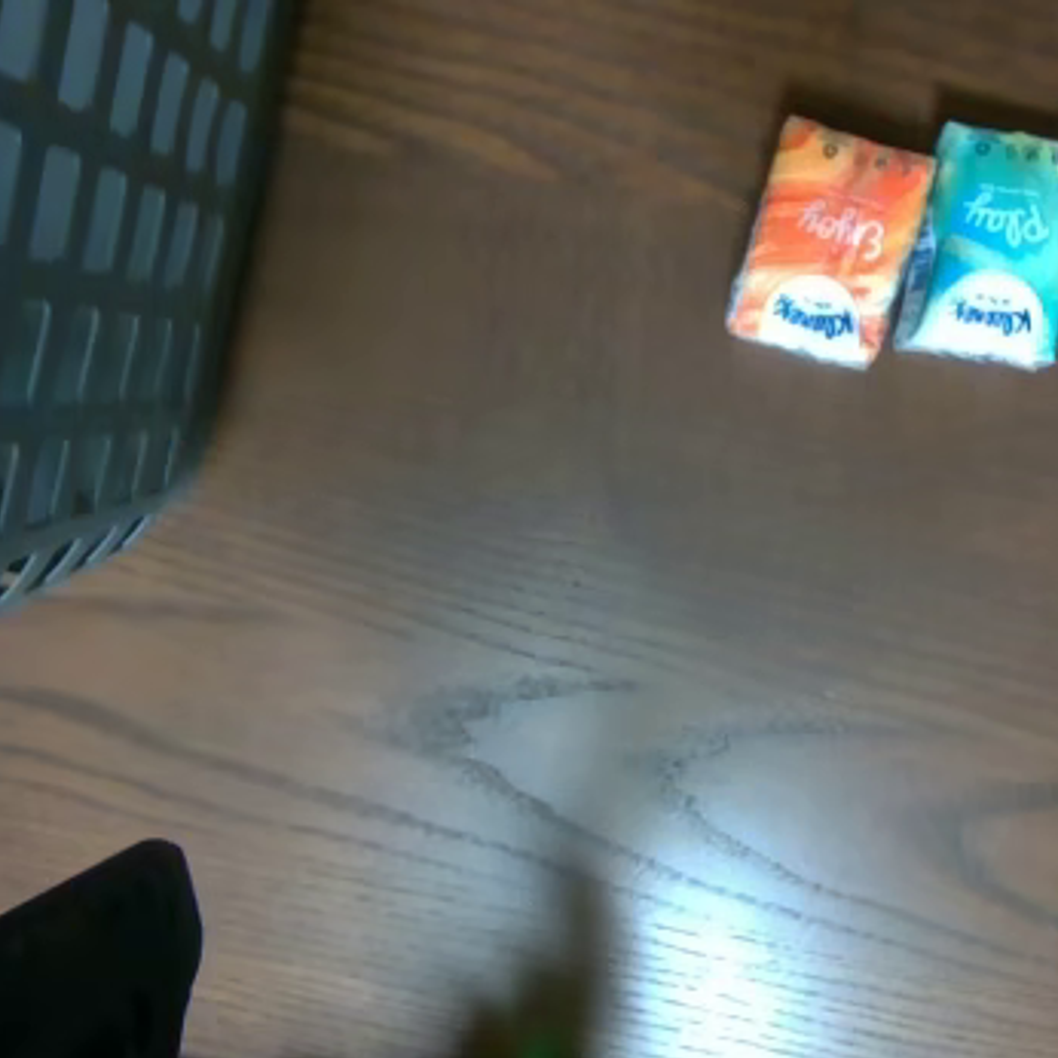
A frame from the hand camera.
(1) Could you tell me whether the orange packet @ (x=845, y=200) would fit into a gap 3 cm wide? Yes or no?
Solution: no
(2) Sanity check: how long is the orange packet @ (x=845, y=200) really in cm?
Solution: 7.2
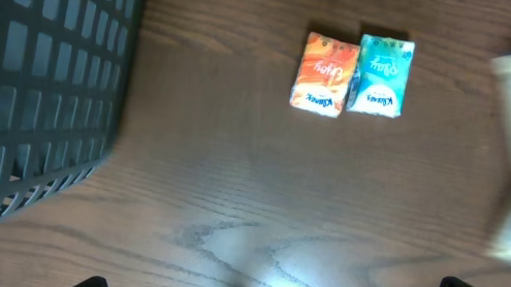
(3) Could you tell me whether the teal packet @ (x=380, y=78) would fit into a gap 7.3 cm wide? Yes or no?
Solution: yes
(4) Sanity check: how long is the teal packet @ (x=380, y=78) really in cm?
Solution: 7.3
